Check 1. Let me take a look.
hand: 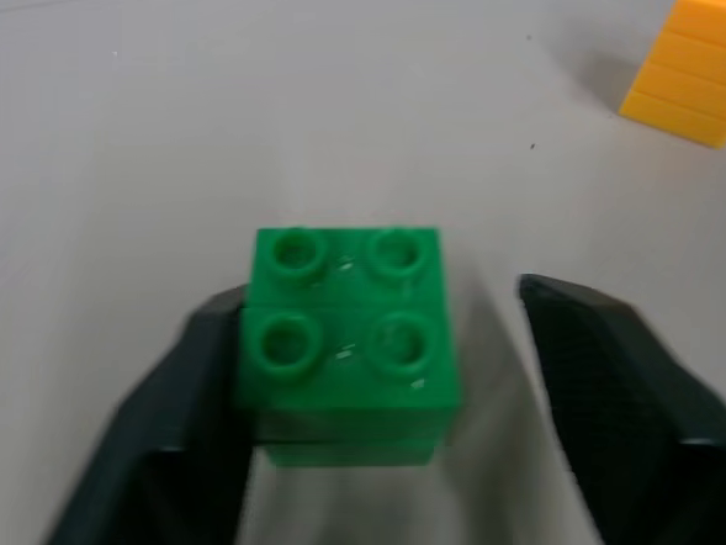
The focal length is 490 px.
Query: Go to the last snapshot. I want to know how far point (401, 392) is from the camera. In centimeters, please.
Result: Approximately 7.0 cm.
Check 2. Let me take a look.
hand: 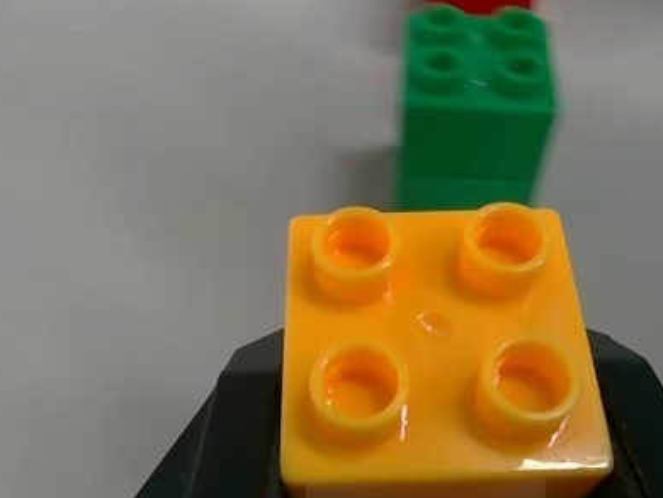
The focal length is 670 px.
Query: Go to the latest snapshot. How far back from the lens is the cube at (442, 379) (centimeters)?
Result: Approximately 6.9 cm.
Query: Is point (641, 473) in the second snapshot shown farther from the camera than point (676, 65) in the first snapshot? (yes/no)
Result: No.
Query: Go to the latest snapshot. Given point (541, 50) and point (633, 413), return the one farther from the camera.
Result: Point (541, 50).
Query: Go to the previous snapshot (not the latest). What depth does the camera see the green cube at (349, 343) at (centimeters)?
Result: Approximately 7.4 cm.
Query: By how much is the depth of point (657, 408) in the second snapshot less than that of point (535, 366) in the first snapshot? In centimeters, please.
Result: 3.3 cm.
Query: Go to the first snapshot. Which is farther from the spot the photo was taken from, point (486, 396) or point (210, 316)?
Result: Point (486, 396).
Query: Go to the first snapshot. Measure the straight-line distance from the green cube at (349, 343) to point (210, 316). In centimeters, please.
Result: Approximately 2.3 cm.
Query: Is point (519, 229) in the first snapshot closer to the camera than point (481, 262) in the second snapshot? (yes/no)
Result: No.
